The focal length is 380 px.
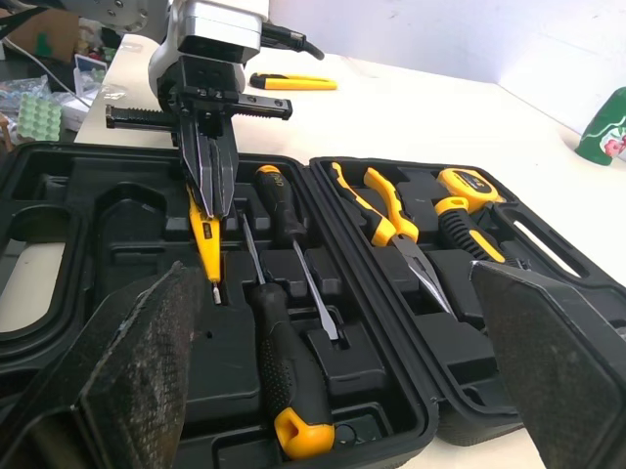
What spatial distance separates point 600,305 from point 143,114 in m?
0.329

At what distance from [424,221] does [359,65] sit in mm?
579

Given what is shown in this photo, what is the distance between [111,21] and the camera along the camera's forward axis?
278 millimetres

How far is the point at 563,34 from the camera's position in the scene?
2.499ft

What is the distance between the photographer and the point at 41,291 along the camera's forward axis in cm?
19.3

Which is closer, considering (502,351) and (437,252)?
(502,351)

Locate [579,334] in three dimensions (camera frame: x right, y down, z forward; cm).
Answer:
(4.2, 1.6, 6.1)

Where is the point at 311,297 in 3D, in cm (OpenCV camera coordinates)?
(-0.2, 3.5, 21.2)

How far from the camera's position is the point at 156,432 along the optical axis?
2.63 inches

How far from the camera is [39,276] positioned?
200 mm

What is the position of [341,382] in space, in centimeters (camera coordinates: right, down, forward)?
(1.2, 6.8, 17.4)

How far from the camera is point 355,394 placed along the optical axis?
0.175 metres

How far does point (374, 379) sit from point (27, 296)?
17.4 cm

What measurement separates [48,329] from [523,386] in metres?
0.172

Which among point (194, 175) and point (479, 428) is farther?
point (194, 175)

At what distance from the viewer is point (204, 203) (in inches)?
9.06

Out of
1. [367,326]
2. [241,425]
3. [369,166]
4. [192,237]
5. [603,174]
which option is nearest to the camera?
[241,425]

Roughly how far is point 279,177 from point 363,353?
0.489ft

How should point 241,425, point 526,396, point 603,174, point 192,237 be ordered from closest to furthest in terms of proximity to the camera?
point 526,396 → point 241,425 → point 192,237 → point 603,174

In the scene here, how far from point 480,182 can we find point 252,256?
0.787 feet

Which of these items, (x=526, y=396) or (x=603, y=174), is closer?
(x=526, y=396)

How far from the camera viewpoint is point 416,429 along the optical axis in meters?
0.154

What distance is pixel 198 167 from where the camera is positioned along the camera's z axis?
0.764 feet
